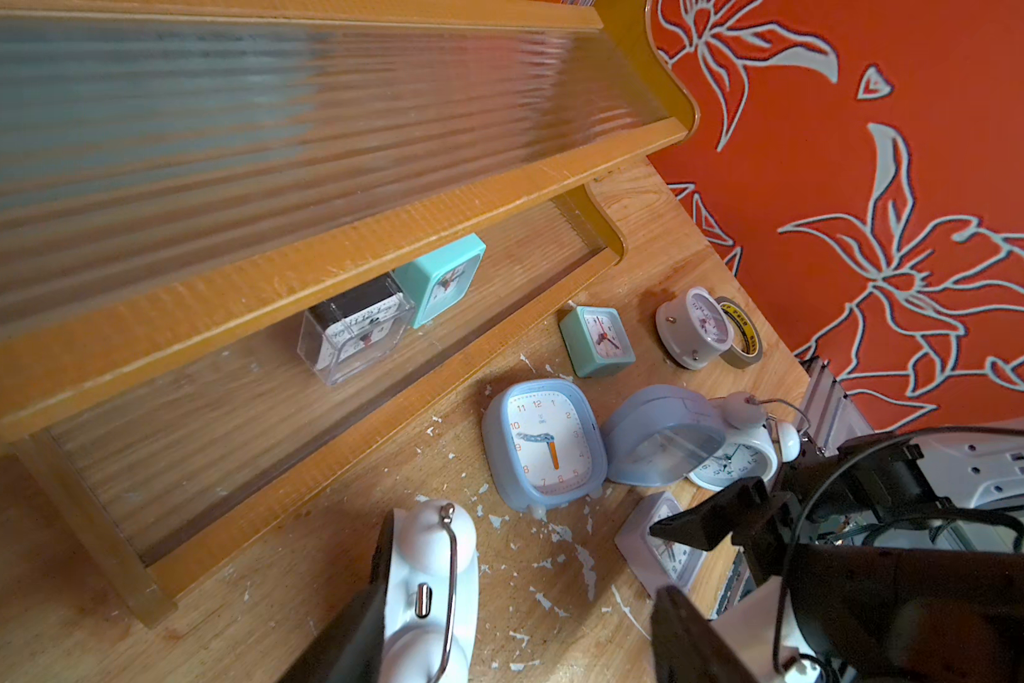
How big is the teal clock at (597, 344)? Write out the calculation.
Actual size ≈ 6.8 cm
Opposite edges: (584, 306), (608, 374)
Size in pixels = √((608 − 584)² + (374 − 306)²) = 72 px
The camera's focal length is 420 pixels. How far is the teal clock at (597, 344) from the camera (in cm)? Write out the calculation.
Depth = focal length × actual size ÷ size in pixels = 420 × 6.8 ÷ 72 = 39.7 cm
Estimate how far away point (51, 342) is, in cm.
10.4
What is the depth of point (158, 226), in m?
0.132
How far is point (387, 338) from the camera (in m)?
0.285
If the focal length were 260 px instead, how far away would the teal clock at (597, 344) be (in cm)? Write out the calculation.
Depth = focal length × actual size ÷ size in pixels = 260 × 6.8 ÷ 72 = 24.6 cm
